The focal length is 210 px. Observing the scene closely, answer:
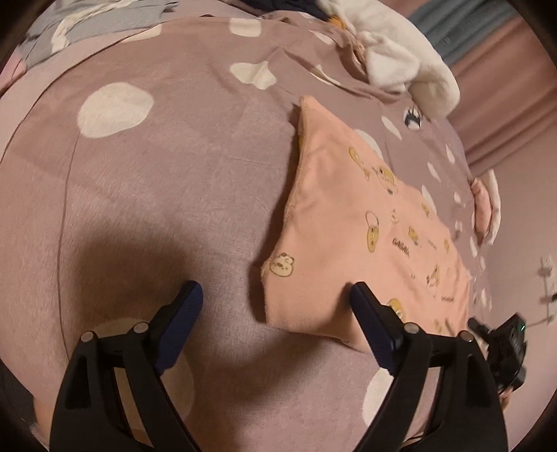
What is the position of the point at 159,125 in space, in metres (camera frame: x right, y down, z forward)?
(-0.083, -0.071, 0.120)

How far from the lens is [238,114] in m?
0.16

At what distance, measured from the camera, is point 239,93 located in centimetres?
17.1

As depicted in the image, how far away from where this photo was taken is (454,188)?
1.633 ft

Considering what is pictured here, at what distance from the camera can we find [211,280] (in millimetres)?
105

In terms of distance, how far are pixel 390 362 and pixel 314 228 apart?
0.09 m

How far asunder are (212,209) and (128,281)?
6.2 cm

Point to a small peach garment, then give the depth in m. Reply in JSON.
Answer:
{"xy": [348, 226], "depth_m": 0.133}

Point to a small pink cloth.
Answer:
(484, 209)

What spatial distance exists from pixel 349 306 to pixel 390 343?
0.155ft

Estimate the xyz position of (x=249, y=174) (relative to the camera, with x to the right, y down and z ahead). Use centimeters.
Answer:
(-2.0, -3.6, 14.2)

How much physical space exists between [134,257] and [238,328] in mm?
64

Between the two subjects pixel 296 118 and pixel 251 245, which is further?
pixel 296 118

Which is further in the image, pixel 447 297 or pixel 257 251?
pixel 447 297

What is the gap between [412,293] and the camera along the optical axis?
17.2 cm

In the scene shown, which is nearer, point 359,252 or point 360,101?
point 359,252

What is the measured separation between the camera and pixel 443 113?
0.42 meters

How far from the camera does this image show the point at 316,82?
0.27 meters

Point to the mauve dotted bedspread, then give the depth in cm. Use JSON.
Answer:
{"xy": [157, 191], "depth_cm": 10.6}

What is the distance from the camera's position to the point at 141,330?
0.06 metres

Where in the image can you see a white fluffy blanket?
(400, 59)
